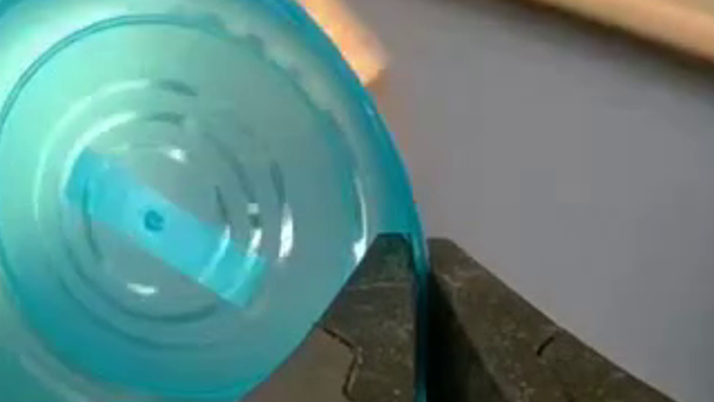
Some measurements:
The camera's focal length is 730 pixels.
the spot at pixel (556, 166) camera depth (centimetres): 45.8
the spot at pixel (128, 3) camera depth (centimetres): 13.2
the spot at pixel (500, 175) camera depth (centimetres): 46.2
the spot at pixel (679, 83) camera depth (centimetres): 46.7
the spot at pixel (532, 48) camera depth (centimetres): 50.3
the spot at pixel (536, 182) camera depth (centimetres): 45.6
